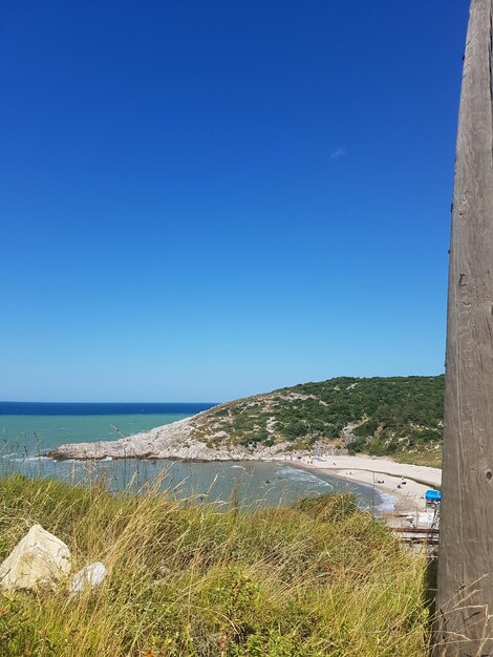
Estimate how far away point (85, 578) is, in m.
2.41
